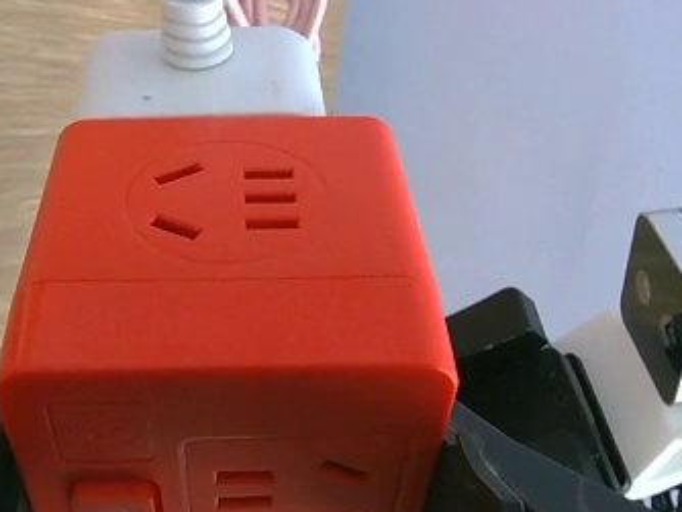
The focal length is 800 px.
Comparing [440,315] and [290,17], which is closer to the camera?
[440,315]

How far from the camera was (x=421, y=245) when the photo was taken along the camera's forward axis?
0.382 feet

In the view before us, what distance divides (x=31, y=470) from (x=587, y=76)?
1.828 feet

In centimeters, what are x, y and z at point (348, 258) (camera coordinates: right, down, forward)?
(0.1, 0.0, 11.1)

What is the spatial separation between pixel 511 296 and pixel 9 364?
0.183 meters

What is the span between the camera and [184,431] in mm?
100

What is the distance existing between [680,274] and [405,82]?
458 millimetres

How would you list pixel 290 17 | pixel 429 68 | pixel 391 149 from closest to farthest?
pixel 391 149
pixel 290 17
pixel 429 68

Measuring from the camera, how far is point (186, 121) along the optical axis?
0.429ft

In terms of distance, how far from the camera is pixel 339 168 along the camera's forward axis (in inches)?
4.94

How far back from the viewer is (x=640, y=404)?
22.6 centimetres

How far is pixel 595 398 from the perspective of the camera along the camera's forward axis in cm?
23.7

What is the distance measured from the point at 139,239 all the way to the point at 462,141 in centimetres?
54.5

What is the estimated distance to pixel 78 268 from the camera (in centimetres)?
10.5

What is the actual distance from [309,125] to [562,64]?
505 millimetres

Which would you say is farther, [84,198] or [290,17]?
[290,17]

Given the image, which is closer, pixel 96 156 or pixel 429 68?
pixel 96 156

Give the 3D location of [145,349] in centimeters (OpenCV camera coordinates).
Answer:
(-2.4, 1.2, 9.6)

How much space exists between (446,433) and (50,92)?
29.5 cm

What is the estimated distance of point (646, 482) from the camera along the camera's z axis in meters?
0.223

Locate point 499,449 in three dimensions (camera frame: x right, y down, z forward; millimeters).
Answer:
(21, 26, 107)

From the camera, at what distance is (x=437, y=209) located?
0.652 metres

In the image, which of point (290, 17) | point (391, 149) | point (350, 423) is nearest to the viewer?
point (350, 423)
